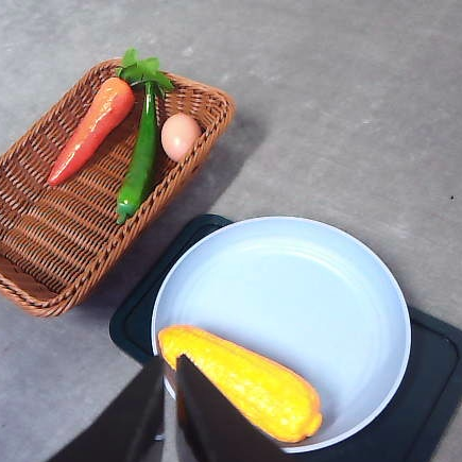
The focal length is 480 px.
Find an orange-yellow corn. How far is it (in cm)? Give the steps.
Location: (242, 381)
Opposite edges: (170, 327), (318, 429)
Size in pixels = √((318 − 170)² + (429 − 327)²) = 180 px
Real size ≈ 13.1 cm
Distance from the camera = focal length × real size ÷ size in pixels = 480 × 13.1 ÷ 180 = 34.9 cm
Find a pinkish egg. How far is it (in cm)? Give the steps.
Location: (181, 134)
Opposite edges: (166, 154), (192, 116)
Size in pixels = √((192 − 166)² + (154 − 116)²) = 46 px
Real size ≈ 4.9 cm
Distance from the camera = focal length × real size ÷ size in pixels = 480 × 4.9 ÷ 46 = 51.1 cm
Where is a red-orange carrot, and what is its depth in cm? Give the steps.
Location: (91, 127)
Opposite edges: (65, 181), (126, 82)
Size in pixels = √((126 − 65)² + (181 − 82)²) = 116 px
Real size ≈ 12.6 cm
Distance from the camera = focal length × real size ÷ size in pixels = 480 × 12.6 ÷ 116 = 52.1 cm
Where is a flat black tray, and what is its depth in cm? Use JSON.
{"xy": [437, 373], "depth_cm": 36.0}
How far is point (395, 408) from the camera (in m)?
0.353
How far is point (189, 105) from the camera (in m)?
0.517
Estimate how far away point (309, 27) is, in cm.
61.4
